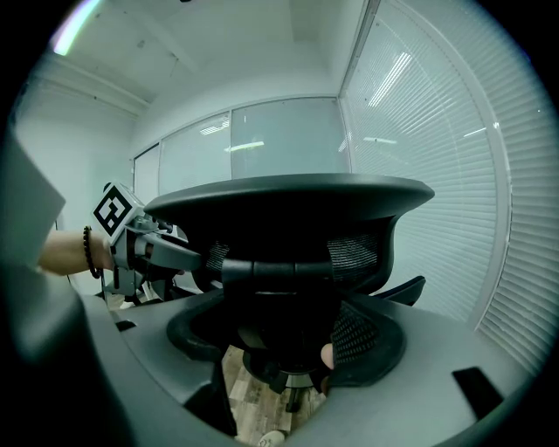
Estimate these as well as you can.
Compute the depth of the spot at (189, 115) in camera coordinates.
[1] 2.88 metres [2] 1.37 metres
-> 2
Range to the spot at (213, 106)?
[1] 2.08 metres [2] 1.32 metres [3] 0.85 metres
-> 2
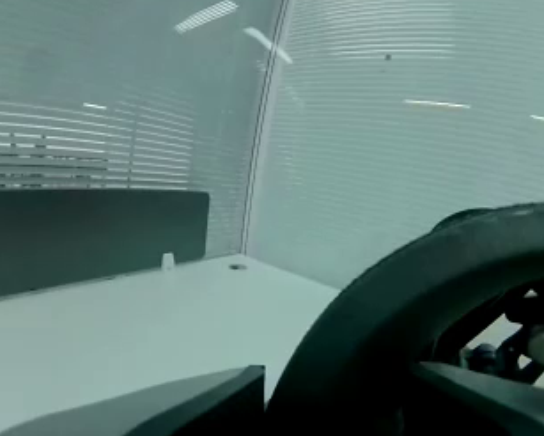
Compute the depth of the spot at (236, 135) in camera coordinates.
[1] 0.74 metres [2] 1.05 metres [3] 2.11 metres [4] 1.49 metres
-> 2
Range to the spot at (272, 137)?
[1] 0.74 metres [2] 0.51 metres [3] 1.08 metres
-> 3
